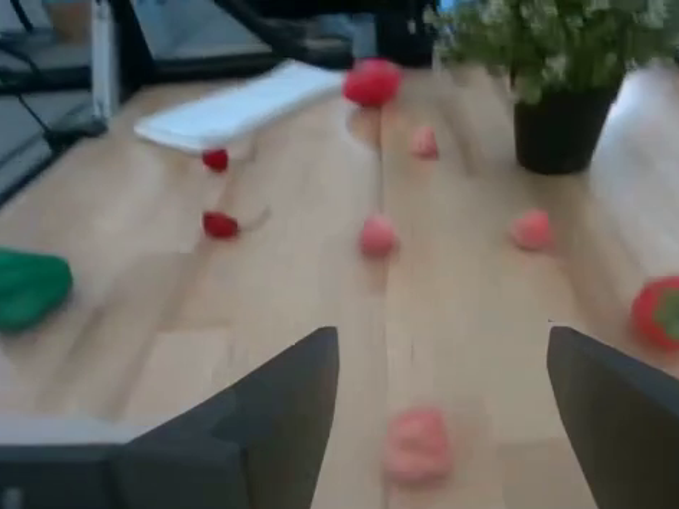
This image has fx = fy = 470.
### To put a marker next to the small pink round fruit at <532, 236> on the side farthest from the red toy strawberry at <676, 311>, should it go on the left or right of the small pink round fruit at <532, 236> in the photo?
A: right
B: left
B

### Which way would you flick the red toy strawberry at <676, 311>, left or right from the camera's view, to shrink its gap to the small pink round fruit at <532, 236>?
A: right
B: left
B

